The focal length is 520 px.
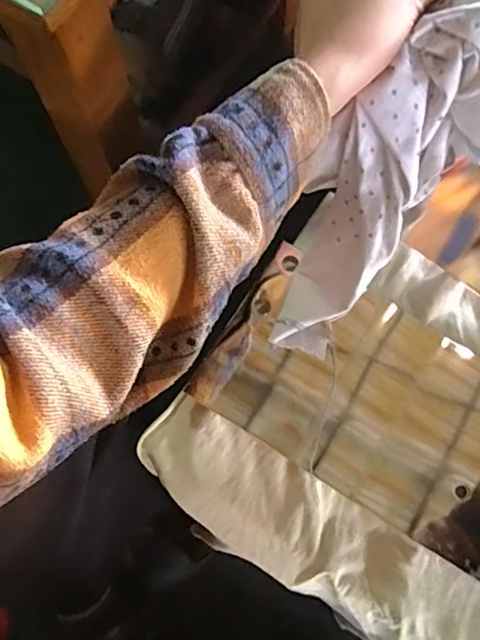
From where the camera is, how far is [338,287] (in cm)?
42.1

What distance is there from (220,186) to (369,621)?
33.6cm

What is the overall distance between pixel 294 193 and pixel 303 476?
21.1cm

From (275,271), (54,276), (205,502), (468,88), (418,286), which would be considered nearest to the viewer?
(54,276)

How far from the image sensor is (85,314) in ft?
0.914

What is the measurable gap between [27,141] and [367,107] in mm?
858

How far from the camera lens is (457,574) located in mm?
387

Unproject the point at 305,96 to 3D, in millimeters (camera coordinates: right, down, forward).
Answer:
(37, -125, 310)

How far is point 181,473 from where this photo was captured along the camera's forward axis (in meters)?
0.404

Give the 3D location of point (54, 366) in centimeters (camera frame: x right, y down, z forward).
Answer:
(-9.3, 2.4, 25.8)

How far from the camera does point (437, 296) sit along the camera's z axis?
17.68 inches

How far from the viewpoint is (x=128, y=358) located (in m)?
0.286

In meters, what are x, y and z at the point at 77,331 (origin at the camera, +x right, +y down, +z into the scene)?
(-0.087, 0.007, 0.278)

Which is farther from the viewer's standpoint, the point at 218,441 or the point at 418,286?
the point at 418,286

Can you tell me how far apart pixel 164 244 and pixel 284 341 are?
156mm

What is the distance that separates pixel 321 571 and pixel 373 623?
5.9 centimetres

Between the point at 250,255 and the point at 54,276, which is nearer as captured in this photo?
the point at 54,276

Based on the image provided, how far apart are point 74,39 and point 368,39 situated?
11.41 inches

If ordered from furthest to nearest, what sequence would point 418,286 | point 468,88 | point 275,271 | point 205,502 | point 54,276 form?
1. point 275,271
2. point 418,286
3. point 205,502
4. point 468,88
5. point 54,276

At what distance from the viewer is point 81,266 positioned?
276mm

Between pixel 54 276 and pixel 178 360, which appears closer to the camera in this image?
pixel 54 276

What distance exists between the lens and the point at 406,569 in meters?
0.383

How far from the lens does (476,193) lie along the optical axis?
88.7cm
